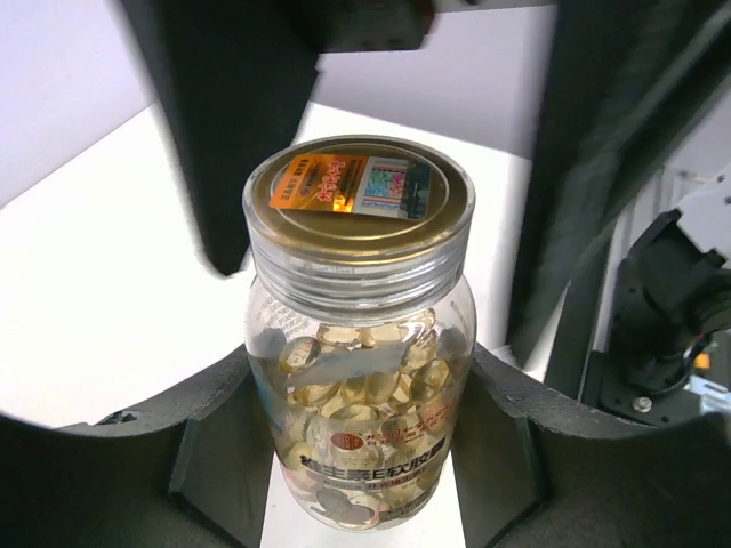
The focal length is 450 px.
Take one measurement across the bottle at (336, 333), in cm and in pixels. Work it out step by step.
Real size ≈ 5.1 cm
Edges: (246, 335), (475, 331)
Size in pixels = √((475 − 246)² + (335 − 331)²) = 229 px
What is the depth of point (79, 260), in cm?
52.3
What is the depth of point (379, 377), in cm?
8.8
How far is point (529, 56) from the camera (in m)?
0.601
